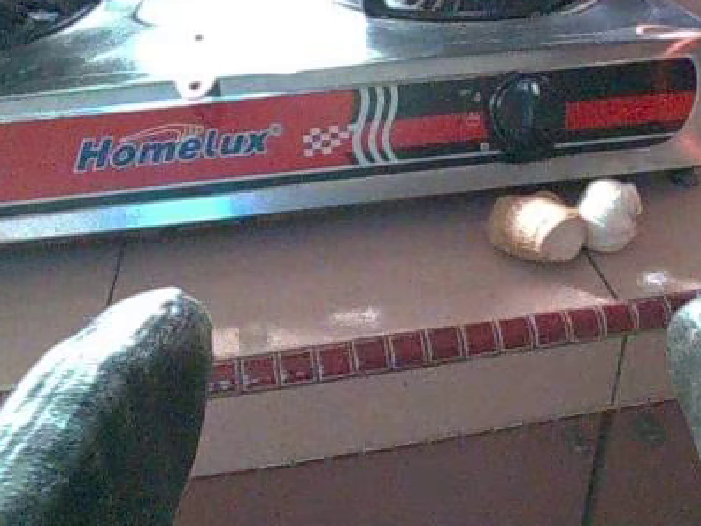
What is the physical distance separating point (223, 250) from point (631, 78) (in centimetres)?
26.7

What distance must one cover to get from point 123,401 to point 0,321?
0.374m

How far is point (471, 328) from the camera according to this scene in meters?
0.370

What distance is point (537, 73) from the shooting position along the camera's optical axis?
423mm

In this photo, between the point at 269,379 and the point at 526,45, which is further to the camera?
the point at 526,45

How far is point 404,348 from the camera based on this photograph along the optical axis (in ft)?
1.207

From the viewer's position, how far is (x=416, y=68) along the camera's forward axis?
16.60 inches

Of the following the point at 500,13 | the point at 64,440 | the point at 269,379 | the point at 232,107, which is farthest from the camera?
the point at 500,13

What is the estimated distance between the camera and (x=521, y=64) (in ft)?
1.390

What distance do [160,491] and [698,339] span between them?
6.7cm

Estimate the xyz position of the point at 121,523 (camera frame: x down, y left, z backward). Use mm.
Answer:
(26, 22, -72)

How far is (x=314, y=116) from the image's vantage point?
0.420 metres

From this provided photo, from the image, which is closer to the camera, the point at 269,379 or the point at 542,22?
the point at 269,379

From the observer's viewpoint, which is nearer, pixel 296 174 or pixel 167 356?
pixel 167 356

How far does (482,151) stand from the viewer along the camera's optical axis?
0.425 metres

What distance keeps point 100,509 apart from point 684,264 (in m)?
0.390

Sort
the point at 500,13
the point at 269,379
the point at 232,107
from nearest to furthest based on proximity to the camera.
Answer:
1. the point at 269,379
2. the point at 232,107
3. the point at 500,13

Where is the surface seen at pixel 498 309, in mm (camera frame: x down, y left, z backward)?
(24, -79, -377)

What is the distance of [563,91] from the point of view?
1.386 ft

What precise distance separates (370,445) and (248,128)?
19.3cm

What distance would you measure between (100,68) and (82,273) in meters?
0.124

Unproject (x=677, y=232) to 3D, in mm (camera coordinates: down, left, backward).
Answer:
(-19, -197, -418)

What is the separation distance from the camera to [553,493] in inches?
20.89
